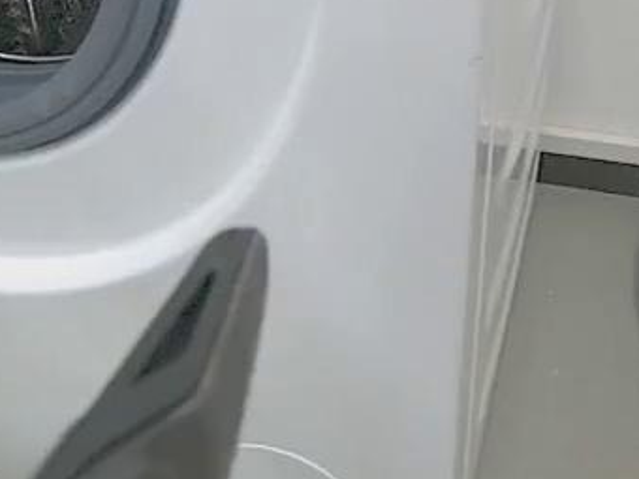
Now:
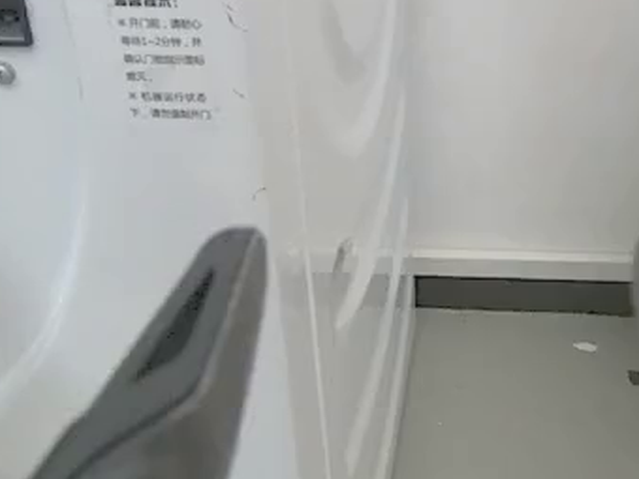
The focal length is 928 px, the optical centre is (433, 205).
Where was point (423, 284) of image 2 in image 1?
[548, 161]
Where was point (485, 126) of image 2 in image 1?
[631, 11]
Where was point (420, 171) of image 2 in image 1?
[559, 49]
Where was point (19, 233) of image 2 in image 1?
[241, 74]
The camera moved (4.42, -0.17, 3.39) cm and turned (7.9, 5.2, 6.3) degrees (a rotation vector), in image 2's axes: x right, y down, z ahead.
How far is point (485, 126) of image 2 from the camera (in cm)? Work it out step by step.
Match in image 1: (631, 11)
Lens distortion: small
Corrected for the turn = (631, 11) rotated by (-7.9, -5.2, -6.3) degrees = (527, 128)
Parallax in x = 527 - 485 = 42 px
Pixels from centre = 527 - 433 = 94 px
Depth = (focal length * move right - pixels from centre * move ahead) / parallax = (928 * 4.42 - 94 * 3.39) / 42 = (4101.76 - 318.66) / 42 = 3783.1 / 42 = 90.1 cm
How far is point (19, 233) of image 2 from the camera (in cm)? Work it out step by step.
Match in image 1: (241, 74)
Lens distortion: small
Corrected for the turn = (241, 74) rotated by (-7.9, -5.2, -6.3) degrees = (147, 228)
Parallax in x = 147 - 19 = 128 px
Pixels from centre = 147 - 433 = -286 px
Depth = (focal length * move right - pixels from centre * move ahead) / parallax = (928 * 4.42 - (-286) * 3.39) / 128 = (4101.76 - (-969.54)) / 128 = 5071.3 / 128 = 39.6 cm
